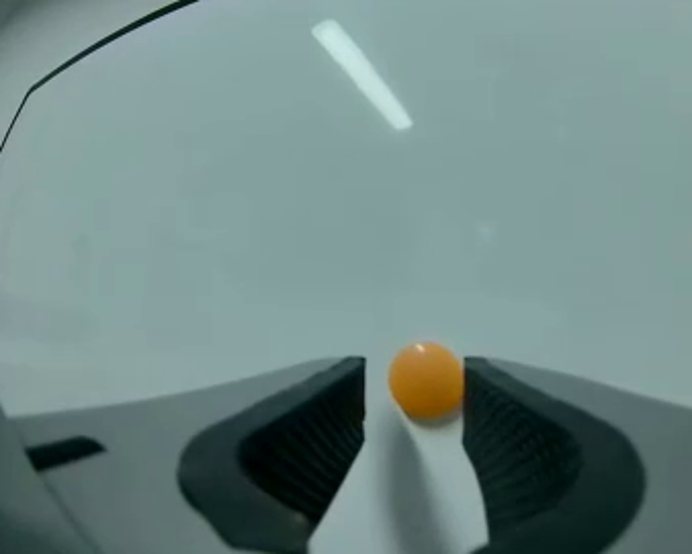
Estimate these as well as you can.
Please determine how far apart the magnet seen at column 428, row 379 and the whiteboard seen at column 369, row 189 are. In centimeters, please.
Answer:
9.2 centimeters
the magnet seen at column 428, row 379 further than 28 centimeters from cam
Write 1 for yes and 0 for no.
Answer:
0
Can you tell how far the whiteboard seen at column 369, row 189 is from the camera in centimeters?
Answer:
14.9 centimeters
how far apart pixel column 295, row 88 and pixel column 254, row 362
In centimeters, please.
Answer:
16.3 centimeters
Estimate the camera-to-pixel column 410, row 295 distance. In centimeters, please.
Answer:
13.6 centimeters
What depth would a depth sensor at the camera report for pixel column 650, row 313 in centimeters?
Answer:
9.7 centimeters
